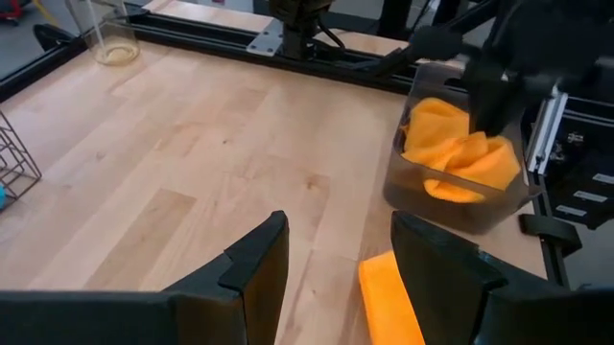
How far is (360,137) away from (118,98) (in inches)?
14.27

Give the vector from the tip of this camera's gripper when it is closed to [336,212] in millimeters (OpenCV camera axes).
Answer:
(20, 22, 236)

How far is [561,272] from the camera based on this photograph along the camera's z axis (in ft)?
1.018

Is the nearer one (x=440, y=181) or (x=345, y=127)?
(x=440, y=181)

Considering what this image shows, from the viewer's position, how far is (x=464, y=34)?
402 mm

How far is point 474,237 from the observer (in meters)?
0.333

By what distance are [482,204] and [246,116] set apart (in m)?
0.317

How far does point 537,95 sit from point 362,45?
38.2 centimetres

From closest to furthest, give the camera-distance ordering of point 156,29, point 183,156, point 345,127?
point 183,156 < point 345,127 < point 156,29

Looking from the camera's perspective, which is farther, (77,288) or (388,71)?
(388,71)

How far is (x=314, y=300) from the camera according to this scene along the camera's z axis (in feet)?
0.922

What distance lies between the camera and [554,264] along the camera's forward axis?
316 millimetres

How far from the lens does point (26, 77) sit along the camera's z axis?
469 mm

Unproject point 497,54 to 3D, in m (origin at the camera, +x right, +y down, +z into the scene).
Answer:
(0.157, -0.102, 0.258)

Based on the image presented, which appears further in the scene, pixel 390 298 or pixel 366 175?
pixel 366 175

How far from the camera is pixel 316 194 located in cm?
36.0

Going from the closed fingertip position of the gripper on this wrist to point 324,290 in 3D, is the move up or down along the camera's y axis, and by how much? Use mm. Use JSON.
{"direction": "down", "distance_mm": 88}

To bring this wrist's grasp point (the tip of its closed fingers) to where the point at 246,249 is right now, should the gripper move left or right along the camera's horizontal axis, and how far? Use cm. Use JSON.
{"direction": "left", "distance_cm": 2.6}

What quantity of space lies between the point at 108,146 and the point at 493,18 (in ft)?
1.669

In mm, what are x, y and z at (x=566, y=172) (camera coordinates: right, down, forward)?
(423, -6, 506)

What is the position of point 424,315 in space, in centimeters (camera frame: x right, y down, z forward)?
(3.1, 3.8, 8.3)

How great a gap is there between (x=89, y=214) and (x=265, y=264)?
34.2cm

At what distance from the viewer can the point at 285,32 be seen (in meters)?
0.483

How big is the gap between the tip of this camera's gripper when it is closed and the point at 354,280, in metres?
0.205

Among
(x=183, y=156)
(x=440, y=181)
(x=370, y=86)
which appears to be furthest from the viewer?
(x=370, y=86)

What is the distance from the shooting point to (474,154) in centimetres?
28.6

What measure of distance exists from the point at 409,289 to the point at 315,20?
47.5 centimetres
